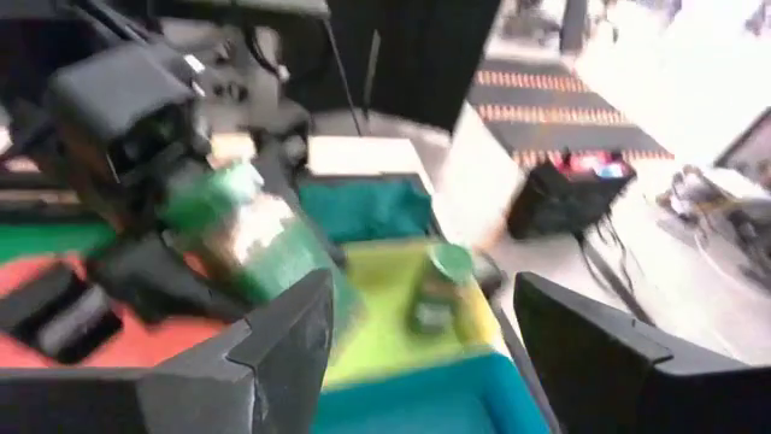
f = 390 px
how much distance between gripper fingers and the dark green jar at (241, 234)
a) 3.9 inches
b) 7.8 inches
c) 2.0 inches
a) 3.9 inches
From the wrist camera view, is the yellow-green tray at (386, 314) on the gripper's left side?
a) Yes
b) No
a) Yes
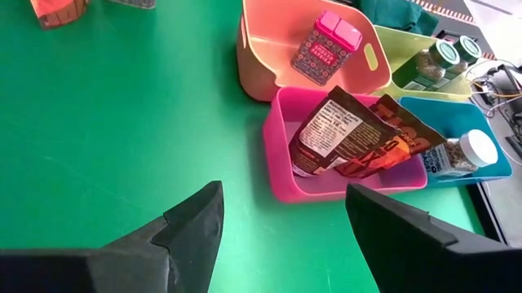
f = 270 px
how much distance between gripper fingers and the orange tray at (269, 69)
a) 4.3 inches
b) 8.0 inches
b) 8.0 inches
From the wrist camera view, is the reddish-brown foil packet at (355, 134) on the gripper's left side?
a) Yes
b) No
b) No
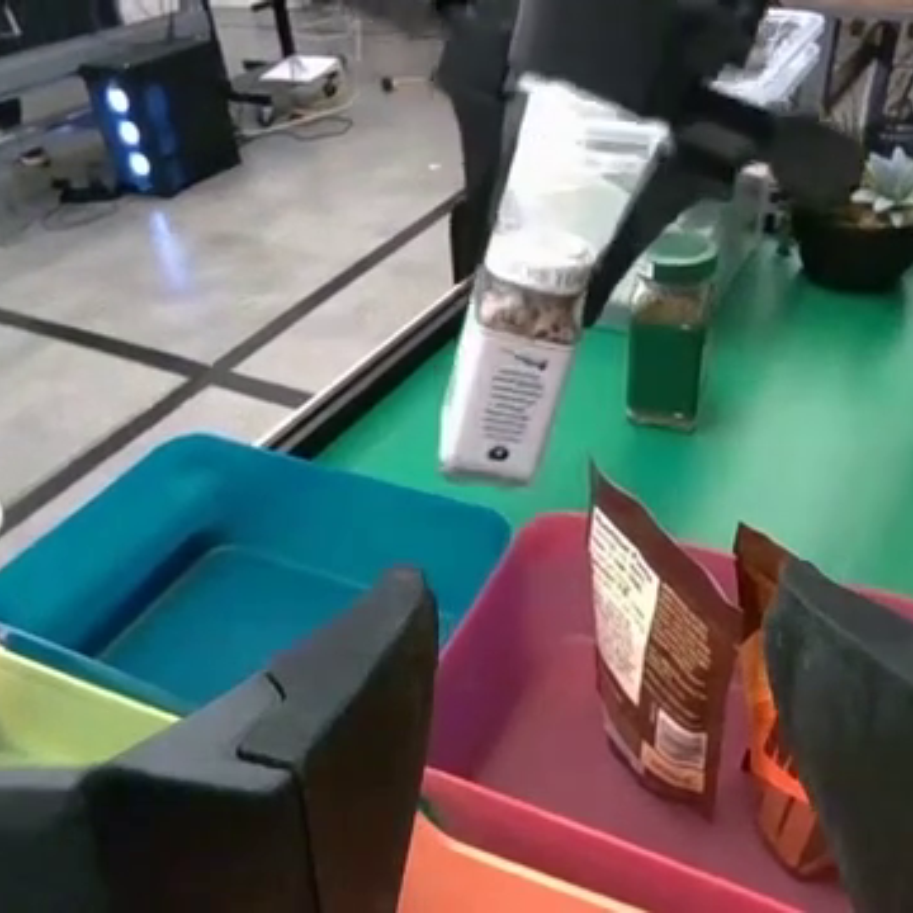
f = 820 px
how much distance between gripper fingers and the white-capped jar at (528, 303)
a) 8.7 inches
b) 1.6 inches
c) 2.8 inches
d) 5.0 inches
a) 8.7 inches
